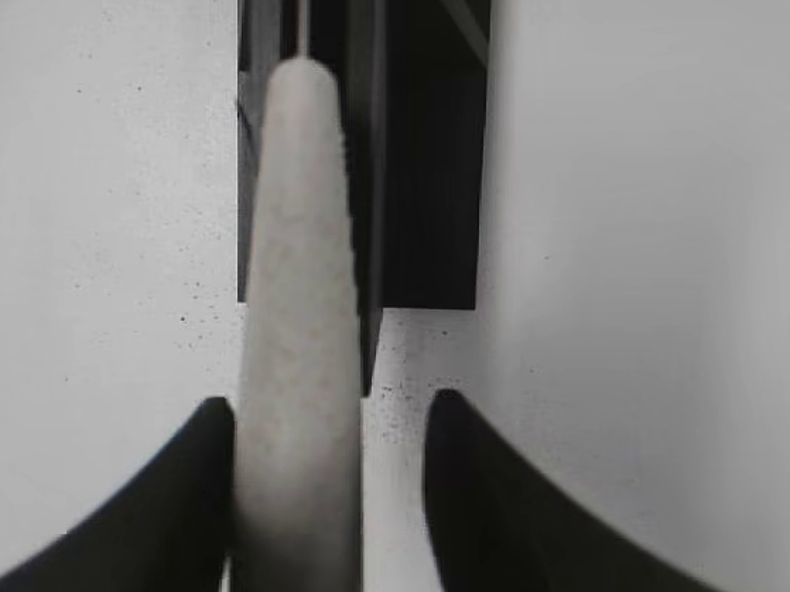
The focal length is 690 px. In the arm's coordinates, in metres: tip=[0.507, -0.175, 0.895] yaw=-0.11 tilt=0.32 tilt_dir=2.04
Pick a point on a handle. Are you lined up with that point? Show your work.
Handle: pixel (298, 346)
Going straight down, the gripper lands at: (333, 449)
Error right in the picture ≈ 0.000 m
Error up in the picture ≈ 0.025 m
Picture right, in the arm's axes = (cos(yaw), sin(yaw)) = (cos(-0.11), sin(-0.11)) = (0.994, -0.110)
Picture up, in the arm's axes = (-sin(yaw), cos(yaw)) = (0.110, 0.994)
Move = error right * picture right + error up * picture up = 0.000 * (0.994, -0.110) + 0.025 * (0.110, 0.994) = (0.003, 0.025) m
Target = tip + move = (0.507, -0.175) + (0.003, 0.025) = (0.510, -0.150) m
Distance to move = sqrt(0.003^2 + 0.025^2) = 0.025 m
Lined up (within 0.02 m)? 0.025 >= 0.02, so no
